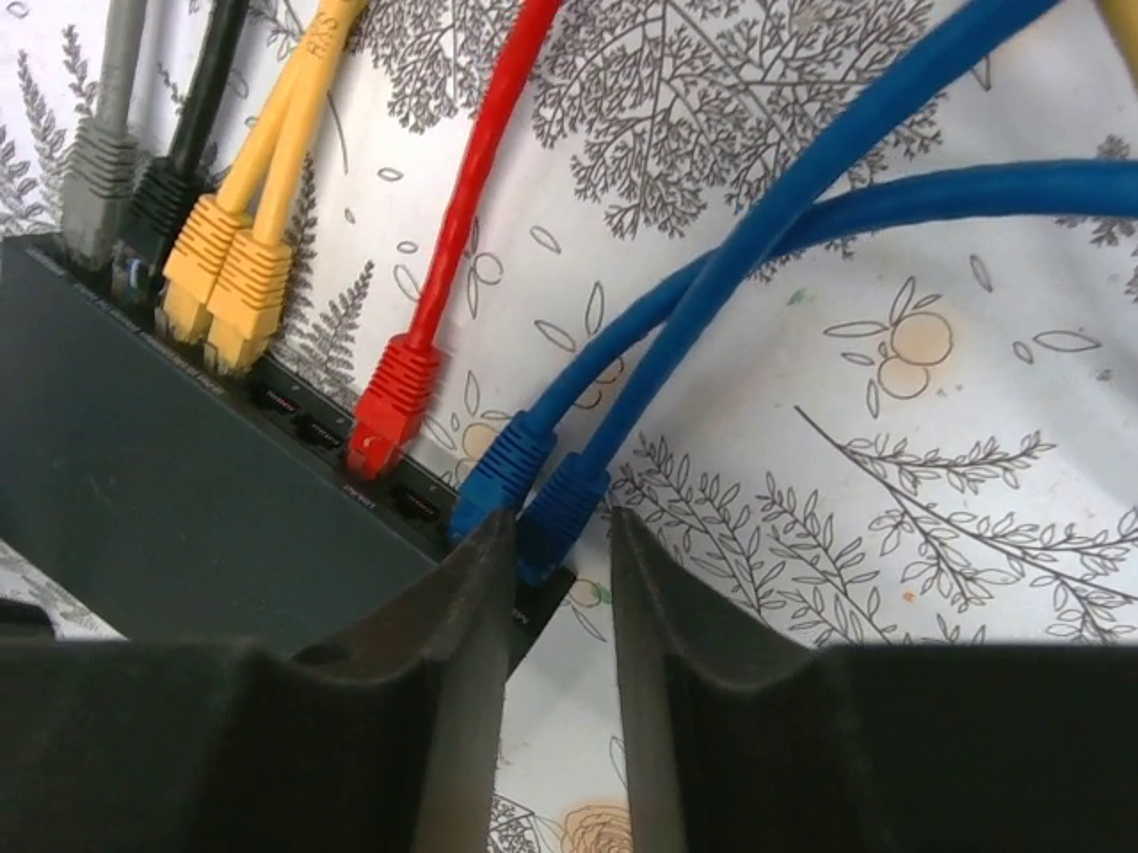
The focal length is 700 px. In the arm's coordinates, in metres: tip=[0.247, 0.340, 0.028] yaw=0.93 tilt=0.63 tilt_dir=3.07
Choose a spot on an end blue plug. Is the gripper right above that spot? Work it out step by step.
End blue plug: pixel (569, 498)
Where the gripper would land: (563, 524)
Gap right in the picture ≈ 0.002 m
Gap up in the picture ≈ 0.006 m
Picture right, in the arm's axes = (cos(yaw), sin(yaw)) = (cos(0.93), sin(0.93)) = (0.598, 0.802)
Picture up, in the arm's axes = (-sin(yaw), cos(yaw)) = (-0.802, 0.598)
Move = gap right * picture right + gap up * picture up = 0.002 * (0.598, 0.802) + 0.006 * (-0.802, 0.598) = (-0.004, 0.005) m
New position = tip + move = (0.247, 0.340) + (-0.004, 0.005) = (0.243, 0.345) m
Distance to move = sqrt((-0.004)^2 + 0.005^2) = 0.006 m
Lined up (within 0.02 m)? 0.006 < 0.02, so yes
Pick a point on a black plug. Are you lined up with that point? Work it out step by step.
Black plug: pixel (169, 196)
Where the gripper would land: (563, 524)
Gap right in the picture ≈ -0.096 m
Gap up in the picture ≈ 0.065 m
Picture right, in the arm's axes = (cos(yaw), sin(yaw)) = (cos(0.93), sin(0.93)) = (0.598, 0.802)
Picture up, in the arm's axes = (-sin(yaw), cos(yaw)) = (-0.802, 0.598)
Move = gap right * picture right + gap up * picture up = -0.096 * (0.598, 0.802) + 0.065 * (-0.802, 0.598) = (-0.110, -0.038) m
New position = tip + move = (0.247, 0.340) + (-0.110, -0.038) = (0.137, 0.302) m
Distance to move = sqrt((-0.110)^2 + (-0.038)^2) = 0.116 m
Lined up (within 0.02 m)? 0.116 >= 0.02, so no
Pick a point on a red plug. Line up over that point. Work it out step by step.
Red plug: pixel (395, 400)
Where the gripper would land: (563, 524)
Gap right in the picture ≈ -0.038 m
Gap up in the picture ≈ 0.024 m
Picture right, in the arm's axes = (cos(yaw), sin(yaw)) = (cos(0.93), sin(0.93)) = (0.598, 0.802)
Picture up, in the arm's axes = (-sin(yaw), cos(yaw)) = (-0.802, 0.598)
Move = gap right * picture right + gap up * picture up = -0.038 * (0.598, 0.802) + 0.024 * (-0.802, 0.598) = (-0.042, -0.016) m
New position = tip + move = (0.247, 0.340) + (-0.042, -0.016) = (0.205, 0.324) m
Distance to move = sqrt((-0.042)^2 + (-0.016)^2) = 0.045 m
Lined up before moving (within 0.02 m)? 0.045 >= 0.02, so no
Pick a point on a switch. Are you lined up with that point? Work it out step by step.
Switch: pixel (160, 462)
Where the gripper would land: (563, 524)
Gap right in the picture ≈ -0.101 m
Gap up in the picture ≈ 0.003 m
Picture right, in the arm's axes = (cos(yaw), sin(yaw)) = (cos(0.93), sin(0.93)) = (0.598, 0.802)
Picture up, in the arm's axes = (-sin(yaw), cos(yaw)) = (-0.802, 0.598)
Move = gap right * picture right + gap up * picture up = -0.101 * (0.598, 0.802) + 0.003 * (-0.802, 0.598) = (-0.063, -0.079) m
New position = tip + move = (0.247, 0.340) + (-0.063, -0.079) = (0.184, 0.261) m
Distance to move = sqrt((-0.063)^2 + (-0.079)^2) = 0.101 m
Lined up (within 0.02 m)? 0.101 >= 0.02, so no
